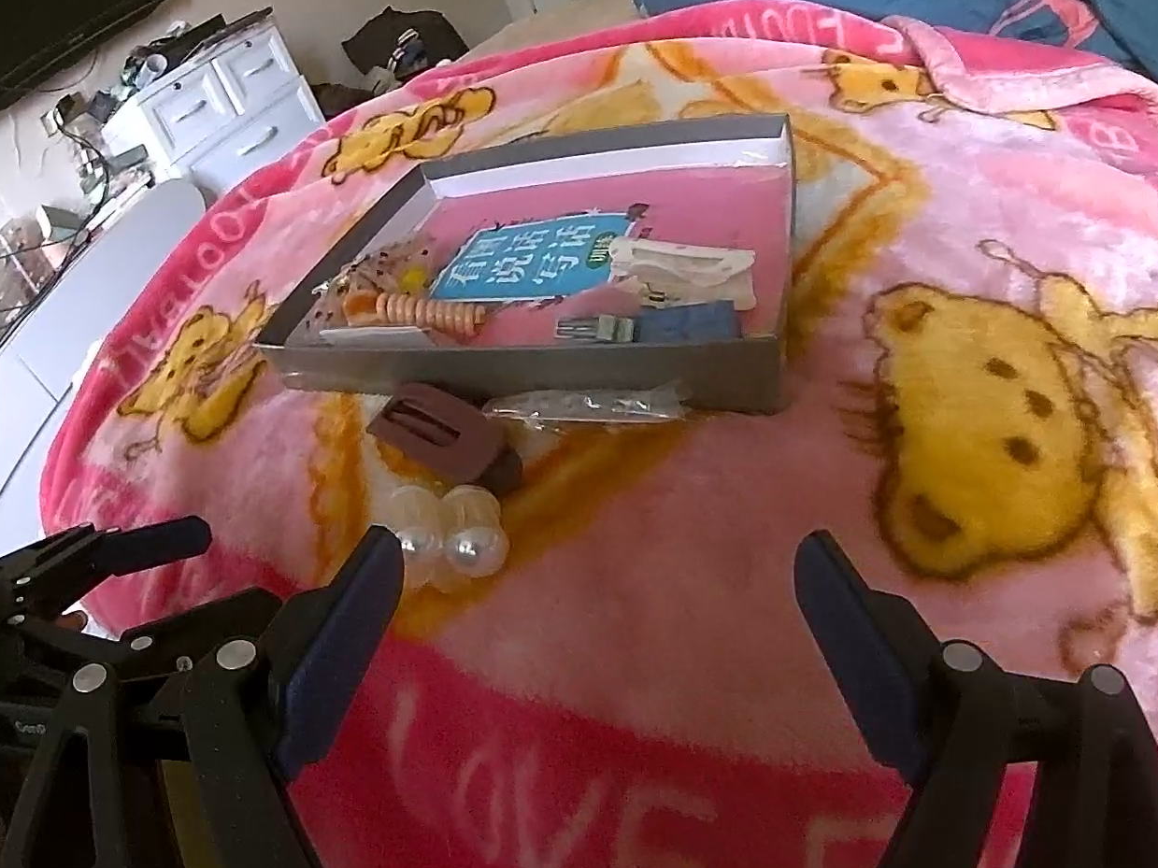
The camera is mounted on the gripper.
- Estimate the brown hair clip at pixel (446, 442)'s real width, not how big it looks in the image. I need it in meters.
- 0.03 m
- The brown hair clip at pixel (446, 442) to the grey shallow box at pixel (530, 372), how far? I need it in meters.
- 0.05 m
